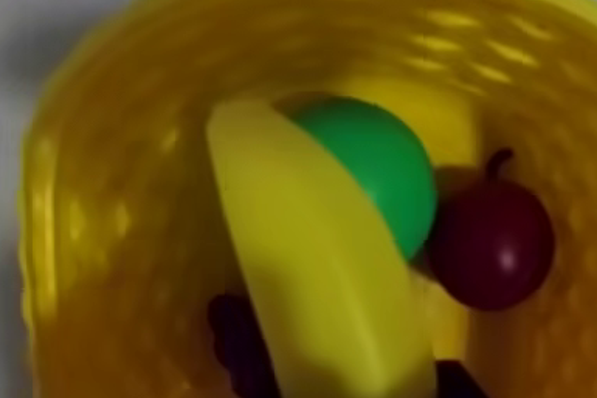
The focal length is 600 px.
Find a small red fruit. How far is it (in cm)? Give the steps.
Position in the image: (492, 242)
Opposite edges: (443, 285), (539, 201)
Apparent size = √((539 - 443)² + (285 - 201)²) = 128 px
Physical size ≈ 4.8 cm
Distance = focal length × physical size / apparent size = 600 × 4.8 / 128 = 22.5 cm
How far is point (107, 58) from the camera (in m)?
0.159
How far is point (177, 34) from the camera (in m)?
0.165
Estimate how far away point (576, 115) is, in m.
0.184
